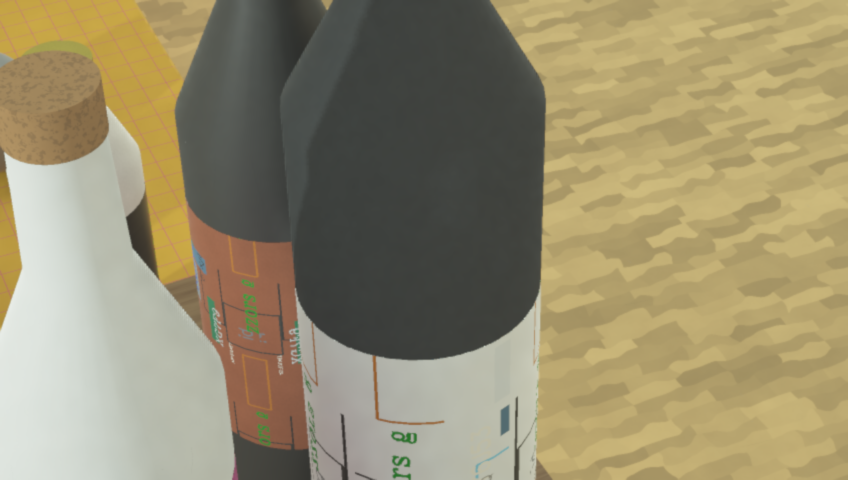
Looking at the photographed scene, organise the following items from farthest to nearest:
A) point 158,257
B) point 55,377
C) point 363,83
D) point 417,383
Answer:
point 158,257 > point 417,383 > point 363,83 > point 55,377

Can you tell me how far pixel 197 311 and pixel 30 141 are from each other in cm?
39.1

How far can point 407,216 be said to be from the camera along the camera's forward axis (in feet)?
1.858

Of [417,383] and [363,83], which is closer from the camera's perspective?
[363,83]

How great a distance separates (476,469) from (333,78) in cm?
16.6

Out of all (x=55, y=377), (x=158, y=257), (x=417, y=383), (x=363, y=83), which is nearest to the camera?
(x=55, y=377)

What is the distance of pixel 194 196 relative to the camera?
2.200 feet

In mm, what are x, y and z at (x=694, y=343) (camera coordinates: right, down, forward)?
(261, 100, 1724)

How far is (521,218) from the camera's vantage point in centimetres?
59.0

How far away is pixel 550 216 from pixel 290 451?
1166 mm

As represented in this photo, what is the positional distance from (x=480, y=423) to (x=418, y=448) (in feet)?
0.078

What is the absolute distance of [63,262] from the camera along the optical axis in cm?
50.1

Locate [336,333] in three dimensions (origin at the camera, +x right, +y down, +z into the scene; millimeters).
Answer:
(-30, 32, 612)

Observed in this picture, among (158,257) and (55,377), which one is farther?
(158,257)

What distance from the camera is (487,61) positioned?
1.837 ft

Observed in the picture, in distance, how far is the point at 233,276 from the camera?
2.232 ft

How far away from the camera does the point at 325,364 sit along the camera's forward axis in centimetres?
62.7

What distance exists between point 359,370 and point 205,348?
8.0 centimetres

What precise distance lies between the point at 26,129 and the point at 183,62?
5.466 feet

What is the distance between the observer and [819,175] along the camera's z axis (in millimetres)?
1925

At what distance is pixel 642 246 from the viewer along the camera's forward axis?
1.839 metres

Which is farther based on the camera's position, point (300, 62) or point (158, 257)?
point (158, 257)

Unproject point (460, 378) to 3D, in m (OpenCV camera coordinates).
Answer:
(0.013, 0.048, 0.615)
